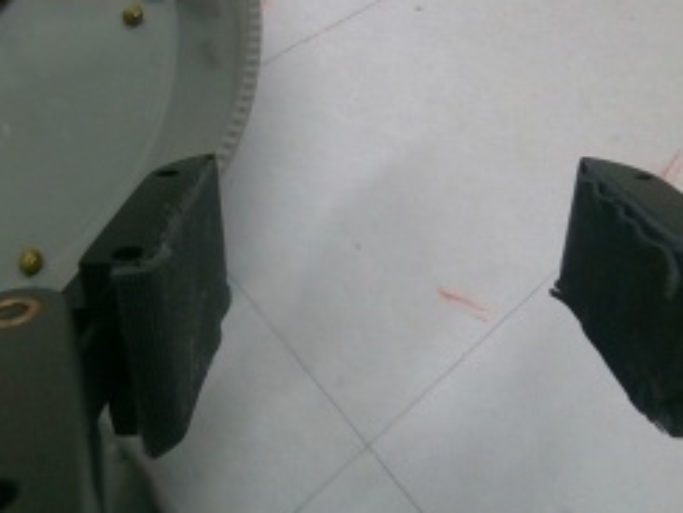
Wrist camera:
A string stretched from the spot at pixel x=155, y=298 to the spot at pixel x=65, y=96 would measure 98 mm.
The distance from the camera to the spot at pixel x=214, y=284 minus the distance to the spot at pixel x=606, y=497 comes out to -33 mm.
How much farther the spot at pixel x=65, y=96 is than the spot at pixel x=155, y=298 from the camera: 75 mm.
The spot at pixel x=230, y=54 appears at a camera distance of 153 mm.
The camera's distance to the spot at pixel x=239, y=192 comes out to 149 mm.
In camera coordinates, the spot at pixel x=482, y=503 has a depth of 131 mm.
